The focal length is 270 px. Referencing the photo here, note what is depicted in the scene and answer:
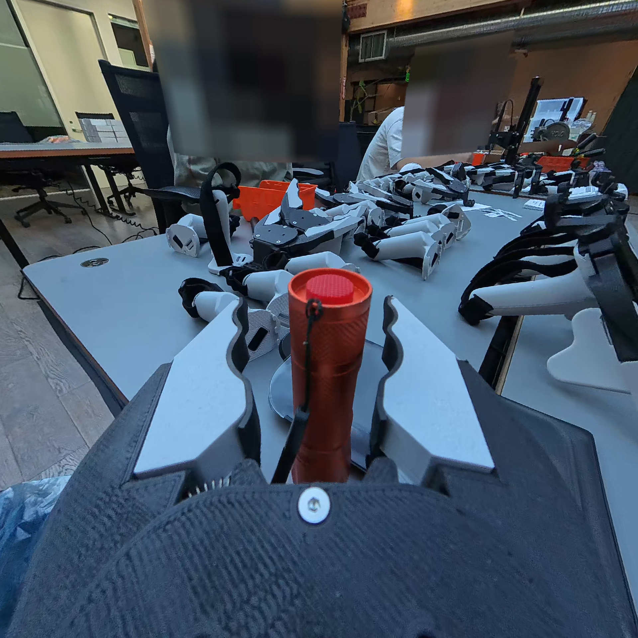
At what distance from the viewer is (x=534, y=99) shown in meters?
1.17

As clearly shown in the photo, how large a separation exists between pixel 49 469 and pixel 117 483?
4.141 feet

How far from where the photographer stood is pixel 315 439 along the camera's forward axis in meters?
0.11

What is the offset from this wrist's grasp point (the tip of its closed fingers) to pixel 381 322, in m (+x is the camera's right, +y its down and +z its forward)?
(0.071, 0.017, 0.145)

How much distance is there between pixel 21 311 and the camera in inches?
64.25

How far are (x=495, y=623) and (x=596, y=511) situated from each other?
0.17 meters

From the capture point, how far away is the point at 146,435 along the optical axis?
0.07 metres

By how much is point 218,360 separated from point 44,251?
3453 millimetres

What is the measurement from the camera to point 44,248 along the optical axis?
249.7 centimetres

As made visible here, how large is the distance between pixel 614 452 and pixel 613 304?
0.322ft

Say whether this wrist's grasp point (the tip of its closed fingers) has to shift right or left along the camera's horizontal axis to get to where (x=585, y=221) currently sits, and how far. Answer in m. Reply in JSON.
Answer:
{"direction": "right", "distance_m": 0.208}

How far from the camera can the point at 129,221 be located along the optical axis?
313.2cm

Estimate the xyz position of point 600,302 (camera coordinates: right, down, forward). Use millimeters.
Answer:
(194, -11, 184)

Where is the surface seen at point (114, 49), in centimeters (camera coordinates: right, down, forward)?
(-337.6, -445.6, 441.8)

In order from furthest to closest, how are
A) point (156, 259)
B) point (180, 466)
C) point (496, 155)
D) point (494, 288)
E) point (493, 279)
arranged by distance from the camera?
point (496, 155)
point (156, 259)
point (493, 279)
point (494, 288)
point (180, 466)

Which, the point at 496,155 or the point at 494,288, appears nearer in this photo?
the point at 494,288

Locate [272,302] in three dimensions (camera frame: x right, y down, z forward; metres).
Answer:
(-0.043, -0.015, 0.244)

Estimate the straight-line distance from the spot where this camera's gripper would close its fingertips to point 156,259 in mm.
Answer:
383

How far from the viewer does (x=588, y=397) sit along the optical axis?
21.5cm

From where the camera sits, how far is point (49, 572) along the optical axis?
0.149 feet

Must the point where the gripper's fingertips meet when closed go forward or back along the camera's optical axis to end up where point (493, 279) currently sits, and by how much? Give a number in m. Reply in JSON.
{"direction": "forward", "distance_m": 0.157}

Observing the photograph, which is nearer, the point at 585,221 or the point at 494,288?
the point at 585,221

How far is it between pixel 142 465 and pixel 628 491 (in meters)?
0.25

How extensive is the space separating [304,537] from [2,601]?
1.870ft

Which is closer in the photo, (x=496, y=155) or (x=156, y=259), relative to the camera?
(x=156, y=259)

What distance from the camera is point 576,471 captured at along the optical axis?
0.16 metres

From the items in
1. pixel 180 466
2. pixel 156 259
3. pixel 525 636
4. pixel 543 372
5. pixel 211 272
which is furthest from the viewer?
pixel 156 259
